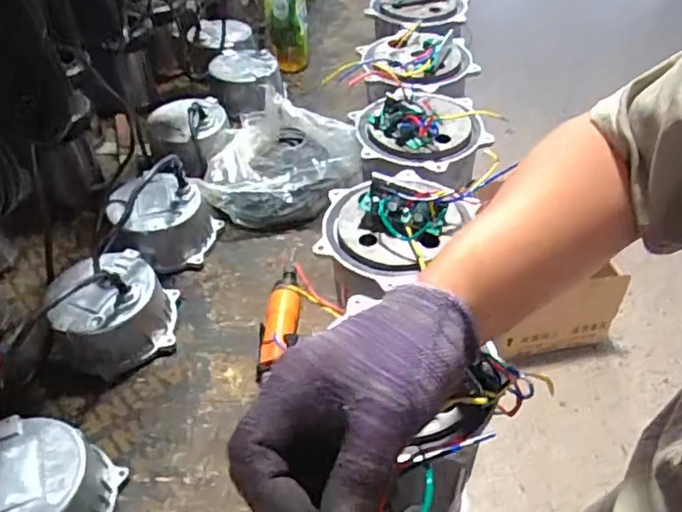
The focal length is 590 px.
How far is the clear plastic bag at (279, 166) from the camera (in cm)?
94.6
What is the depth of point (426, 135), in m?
0.672
